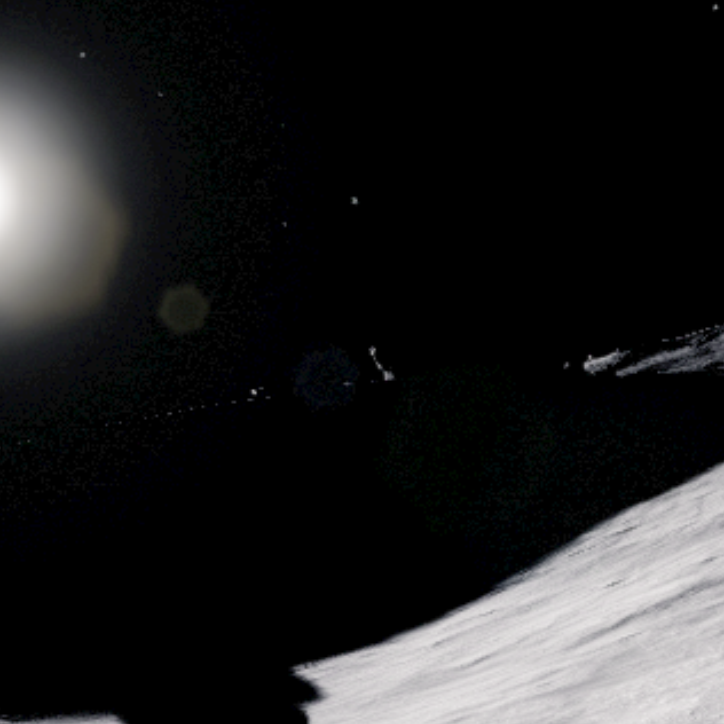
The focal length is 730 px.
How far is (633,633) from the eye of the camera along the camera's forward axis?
13865 millimetres

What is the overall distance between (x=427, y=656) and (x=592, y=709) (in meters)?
11.5

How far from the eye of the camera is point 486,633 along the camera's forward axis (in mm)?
20159

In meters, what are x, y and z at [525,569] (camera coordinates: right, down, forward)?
(5.62, 7.59, 28.54)

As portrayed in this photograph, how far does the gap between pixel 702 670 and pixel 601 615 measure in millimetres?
8355

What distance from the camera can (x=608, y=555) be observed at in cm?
2613

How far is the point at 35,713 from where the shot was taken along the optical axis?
2171 centimetres

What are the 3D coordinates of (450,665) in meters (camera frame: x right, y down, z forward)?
(1.77, 6.86, 17.38)

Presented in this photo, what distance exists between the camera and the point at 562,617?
18672mm

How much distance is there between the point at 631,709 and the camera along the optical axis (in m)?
8.15

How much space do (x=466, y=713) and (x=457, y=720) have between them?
489 millimetres

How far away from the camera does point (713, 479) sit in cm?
3385

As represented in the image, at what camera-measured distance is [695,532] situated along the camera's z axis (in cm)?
2432

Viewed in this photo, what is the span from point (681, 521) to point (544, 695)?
18.8 metres

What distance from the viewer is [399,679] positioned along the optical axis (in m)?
17.5

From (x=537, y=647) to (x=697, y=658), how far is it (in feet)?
21.8

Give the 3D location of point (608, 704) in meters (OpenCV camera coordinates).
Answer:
(2.54, 3.71, 8.63)
